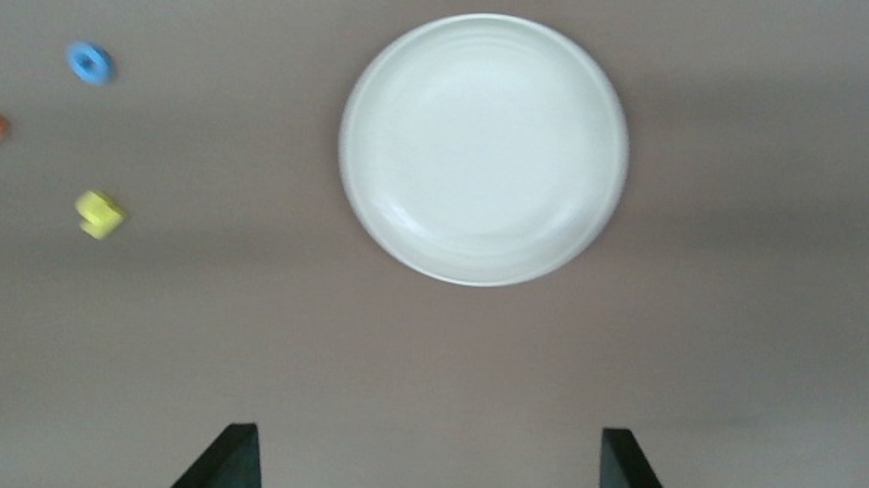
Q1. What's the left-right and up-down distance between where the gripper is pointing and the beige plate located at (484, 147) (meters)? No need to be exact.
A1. right: 0.02 meters, up: 0.09 meters

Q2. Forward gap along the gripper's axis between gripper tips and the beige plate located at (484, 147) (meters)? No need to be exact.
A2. 0.27 meters

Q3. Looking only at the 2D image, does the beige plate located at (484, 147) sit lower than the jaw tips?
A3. no

